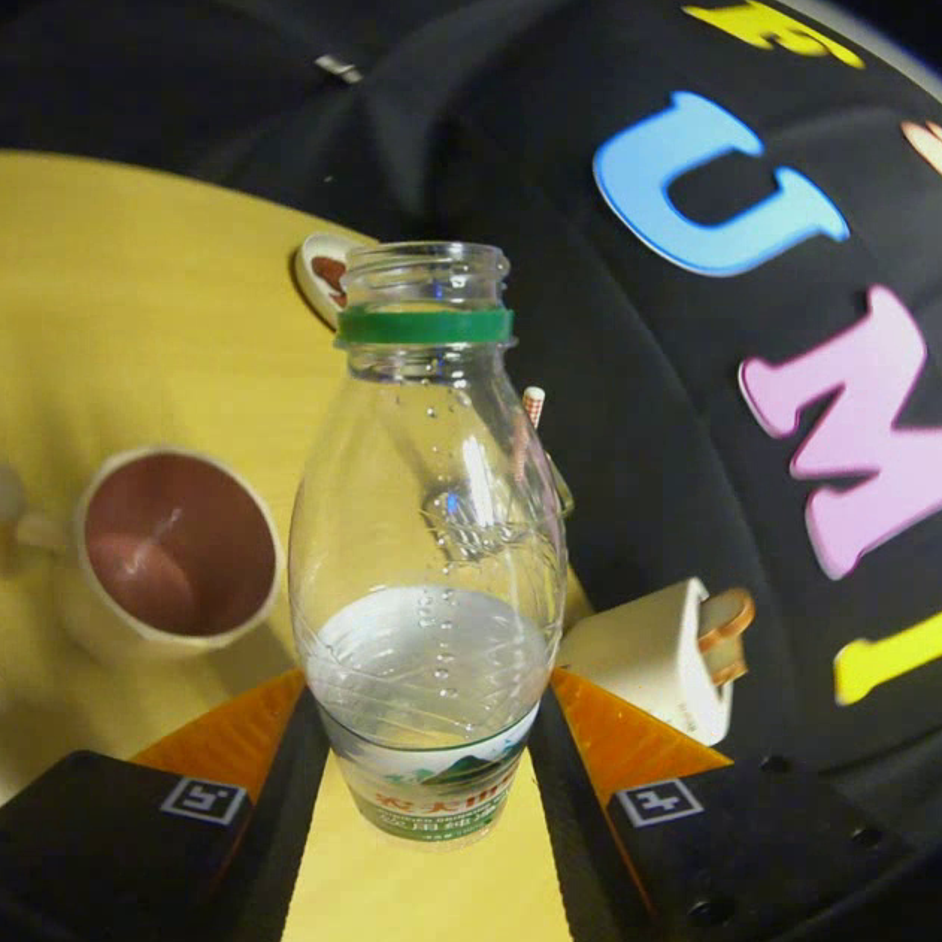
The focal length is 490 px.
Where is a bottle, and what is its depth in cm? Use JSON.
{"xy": [427, 560], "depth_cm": 8.7}
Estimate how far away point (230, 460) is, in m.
0.299
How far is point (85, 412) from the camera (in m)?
0.230
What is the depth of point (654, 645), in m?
0.308
